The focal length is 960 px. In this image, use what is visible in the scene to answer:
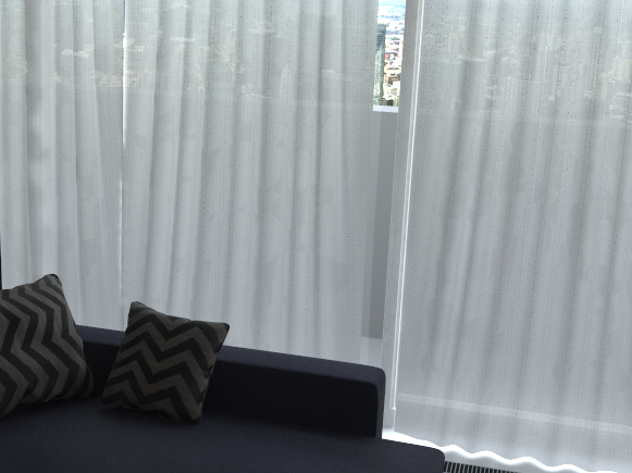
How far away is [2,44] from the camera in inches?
167

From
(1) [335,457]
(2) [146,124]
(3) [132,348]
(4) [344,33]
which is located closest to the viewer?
(1) [335,457]

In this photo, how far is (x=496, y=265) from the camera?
3.89 metres

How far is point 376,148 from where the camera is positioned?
4.08m

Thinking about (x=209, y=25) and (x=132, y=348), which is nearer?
(x=132, y=348)

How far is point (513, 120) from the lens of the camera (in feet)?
12.3

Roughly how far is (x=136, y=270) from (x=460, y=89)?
1679 millimetres

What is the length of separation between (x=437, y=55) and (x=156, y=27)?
4.05ft

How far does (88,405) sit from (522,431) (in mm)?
1769

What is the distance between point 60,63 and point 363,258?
1.59 m

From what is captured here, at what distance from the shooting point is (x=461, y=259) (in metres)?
3.96

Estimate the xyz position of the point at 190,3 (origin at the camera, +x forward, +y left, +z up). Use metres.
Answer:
(4.00, 0.53, 0.98)

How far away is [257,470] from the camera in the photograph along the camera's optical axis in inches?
124

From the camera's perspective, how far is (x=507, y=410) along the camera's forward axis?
13.2ft

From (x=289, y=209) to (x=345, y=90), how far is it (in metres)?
0.57

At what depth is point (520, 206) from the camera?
3.83 m

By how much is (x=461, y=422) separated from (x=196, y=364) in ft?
4.12

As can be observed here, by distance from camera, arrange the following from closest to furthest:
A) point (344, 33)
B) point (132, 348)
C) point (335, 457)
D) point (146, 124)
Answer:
1. point (335, 457)
2. point (132, 348)
3. point (344, 33)
4. point (146, 124)

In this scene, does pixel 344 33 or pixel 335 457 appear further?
pixel 344 33

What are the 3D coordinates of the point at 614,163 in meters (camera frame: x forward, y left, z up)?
(3.73, -1.14, 0.28)

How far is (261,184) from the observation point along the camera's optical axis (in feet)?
13.4

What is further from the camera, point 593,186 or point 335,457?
point 593,186

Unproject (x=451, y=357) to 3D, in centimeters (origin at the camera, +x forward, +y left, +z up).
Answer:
(403, -56, -50)
